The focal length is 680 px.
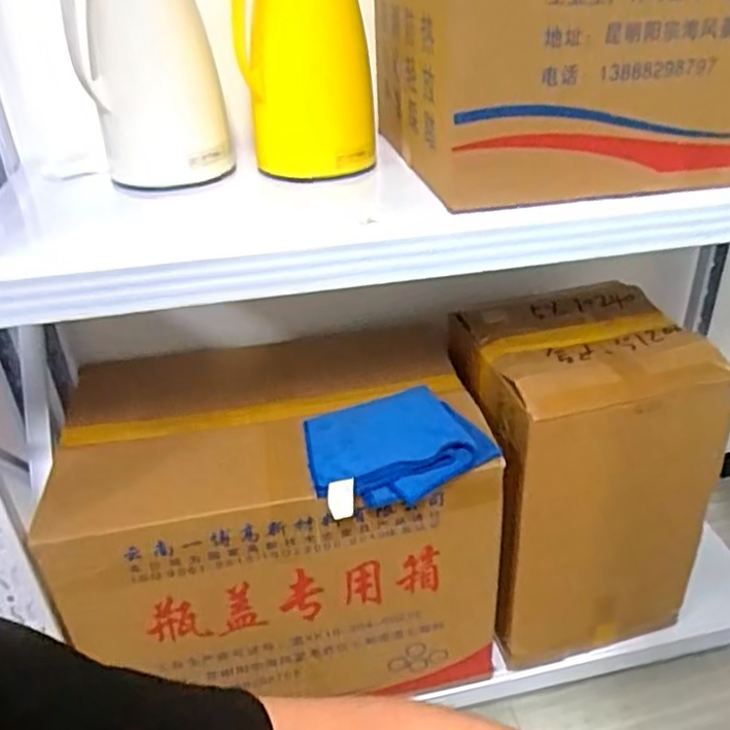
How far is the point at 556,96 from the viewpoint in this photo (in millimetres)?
671

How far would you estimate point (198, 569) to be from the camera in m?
0.882

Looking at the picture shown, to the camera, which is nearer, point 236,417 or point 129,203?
point 129,203

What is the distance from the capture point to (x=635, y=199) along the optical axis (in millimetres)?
755

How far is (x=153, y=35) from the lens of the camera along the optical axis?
0.863 meters

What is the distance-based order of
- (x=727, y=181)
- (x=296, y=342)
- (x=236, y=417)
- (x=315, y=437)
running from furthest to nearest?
(x=296, y=342), (x=236, y=417), (x=315, y=437), (x=727, y=181)

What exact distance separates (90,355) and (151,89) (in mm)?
493

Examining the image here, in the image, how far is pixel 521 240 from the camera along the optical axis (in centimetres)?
71.5

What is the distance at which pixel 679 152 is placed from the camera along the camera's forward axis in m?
0.728

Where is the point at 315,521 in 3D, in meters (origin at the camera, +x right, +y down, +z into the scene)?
(-0.062, 0.196, 0.868)

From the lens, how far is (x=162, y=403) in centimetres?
120.1

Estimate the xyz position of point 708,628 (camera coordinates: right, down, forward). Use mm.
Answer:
(615, 471, 1208)

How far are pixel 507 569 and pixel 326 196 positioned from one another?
0.601 metres

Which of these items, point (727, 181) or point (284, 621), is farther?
point (284, 621)

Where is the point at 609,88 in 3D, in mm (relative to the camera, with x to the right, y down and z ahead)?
(246, -279, 674)

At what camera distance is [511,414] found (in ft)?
2.976

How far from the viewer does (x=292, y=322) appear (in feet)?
3.893

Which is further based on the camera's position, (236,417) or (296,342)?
(296,342)

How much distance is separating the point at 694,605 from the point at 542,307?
661 millimetres

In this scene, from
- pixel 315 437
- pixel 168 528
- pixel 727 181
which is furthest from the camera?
pixel 315 437

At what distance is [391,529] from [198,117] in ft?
1.964

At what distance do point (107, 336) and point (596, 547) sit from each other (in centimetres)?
86.8

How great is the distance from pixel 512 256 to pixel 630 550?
57.0 cm
